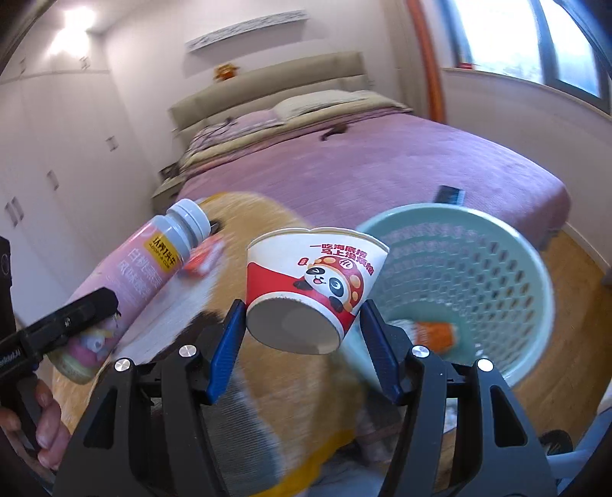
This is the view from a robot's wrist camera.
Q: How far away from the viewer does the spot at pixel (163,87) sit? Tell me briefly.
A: It's roughly 157.3 centimetres from the lens.
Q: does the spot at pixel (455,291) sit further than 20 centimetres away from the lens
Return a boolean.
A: True
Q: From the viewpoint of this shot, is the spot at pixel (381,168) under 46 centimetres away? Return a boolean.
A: False
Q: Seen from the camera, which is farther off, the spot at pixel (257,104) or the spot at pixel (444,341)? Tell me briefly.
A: That's the spot at pixel (257,104).
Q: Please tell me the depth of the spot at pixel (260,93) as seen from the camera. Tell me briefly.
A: Maybe 174.0 centimetres.
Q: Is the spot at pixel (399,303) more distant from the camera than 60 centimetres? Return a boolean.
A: False
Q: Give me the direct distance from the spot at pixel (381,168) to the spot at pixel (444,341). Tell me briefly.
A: Roughly 66.0 centimetres.
